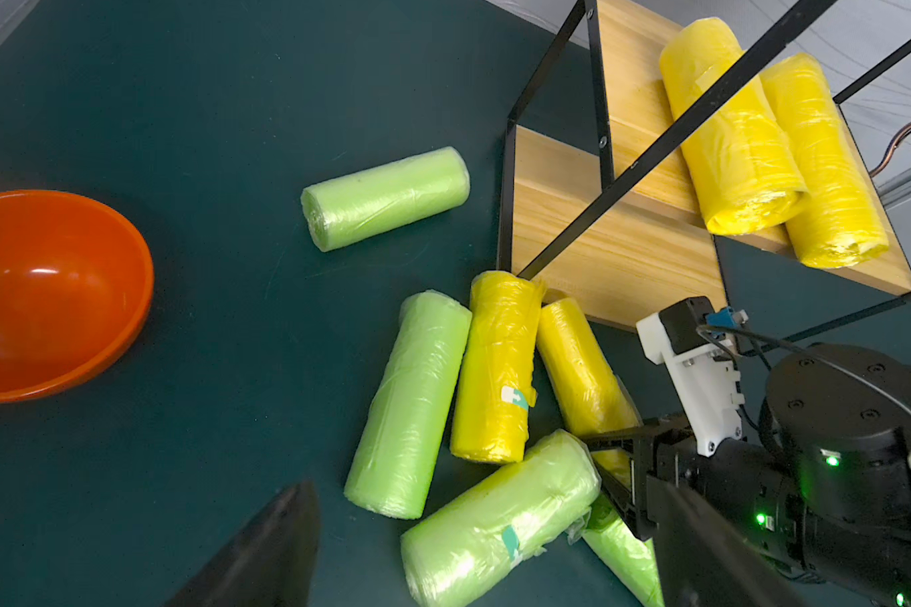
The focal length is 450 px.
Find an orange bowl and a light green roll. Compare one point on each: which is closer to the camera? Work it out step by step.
Orange bowl: pixel (8, 296), depth ≈ 25.7 cm
Light green roll: pixel (360, 204), depth ≈ 35.0 cm
Compare the depths: 25.7 < 35.0
Answer: orange bowl
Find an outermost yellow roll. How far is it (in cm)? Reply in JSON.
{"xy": [837, 232], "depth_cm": 26.8}
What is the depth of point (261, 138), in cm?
38.6
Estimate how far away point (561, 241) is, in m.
0.318
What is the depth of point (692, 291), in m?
0.500
